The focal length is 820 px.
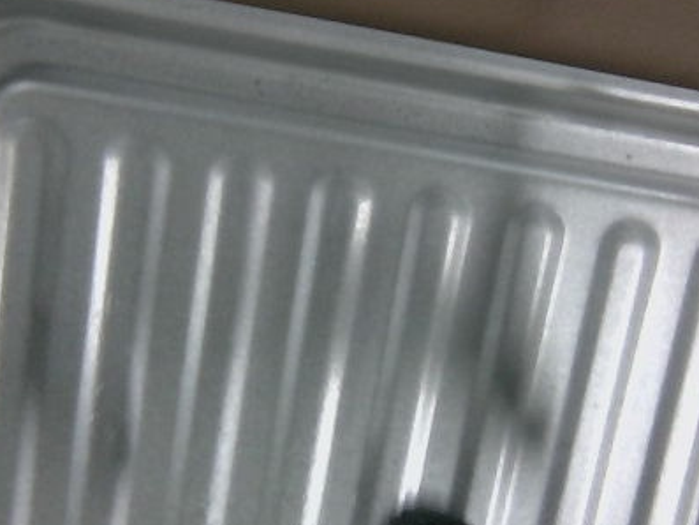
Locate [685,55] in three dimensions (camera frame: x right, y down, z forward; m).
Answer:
(0.068, -0.042, 0.164)

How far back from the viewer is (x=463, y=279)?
167 mm

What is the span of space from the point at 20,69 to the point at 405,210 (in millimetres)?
79

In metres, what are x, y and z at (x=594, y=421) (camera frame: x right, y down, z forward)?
(0.052, 0.034, 0.172)

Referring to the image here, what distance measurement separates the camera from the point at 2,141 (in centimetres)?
16.1

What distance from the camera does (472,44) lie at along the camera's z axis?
0.163 metres

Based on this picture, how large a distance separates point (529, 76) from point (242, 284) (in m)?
0.069

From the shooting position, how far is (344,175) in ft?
0.537

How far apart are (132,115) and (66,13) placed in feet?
0.070

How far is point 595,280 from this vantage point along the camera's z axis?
0.168 m

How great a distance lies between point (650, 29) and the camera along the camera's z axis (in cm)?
16.3

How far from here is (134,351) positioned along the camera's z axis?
168 millimetres

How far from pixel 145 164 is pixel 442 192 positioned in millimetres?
59

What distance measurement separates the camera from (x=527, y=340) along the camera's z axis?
0.169 m

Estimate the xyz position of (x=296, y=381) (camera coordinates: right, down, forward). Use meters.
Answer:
(-0.011, 0.025, 0.170)

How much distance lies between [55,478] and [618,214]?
12.9 cm

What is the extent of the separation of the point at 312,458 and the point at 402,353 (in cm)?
3.0

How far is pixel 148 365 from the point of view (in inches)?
6.65
